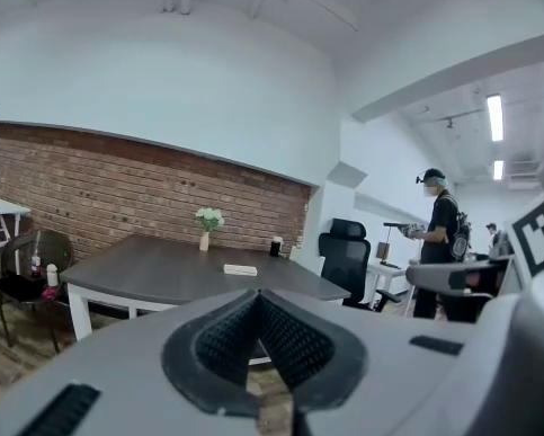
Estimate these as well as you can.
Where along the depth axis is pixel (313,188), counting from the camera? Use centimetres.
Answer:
160.3 centimetres
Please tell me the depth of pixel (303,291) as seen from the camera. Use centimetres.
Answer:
76.9 centimetres
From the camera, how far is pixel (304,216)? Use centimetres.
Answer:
163.0 centimetres
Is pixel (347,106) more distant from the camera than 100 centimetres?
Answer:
Yes
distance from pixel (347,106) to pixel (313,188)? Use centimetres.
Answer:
88.8 centimetres
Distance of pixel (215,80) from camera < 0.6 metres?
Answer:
No
